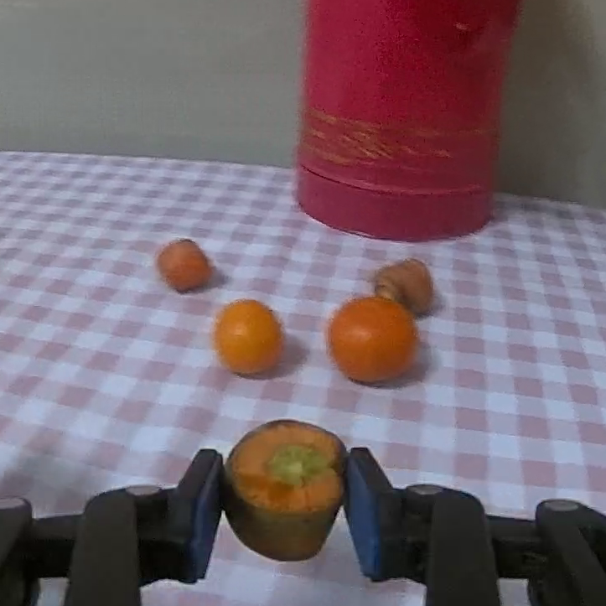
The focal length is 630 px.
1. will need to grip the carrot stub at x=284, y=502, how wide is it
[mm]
I'd estimate 22 millimetres.
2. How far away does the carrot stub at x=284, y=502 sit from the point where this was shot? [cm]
The camera is 11.4 centimetres from the carrot stub at x=284, y=502.
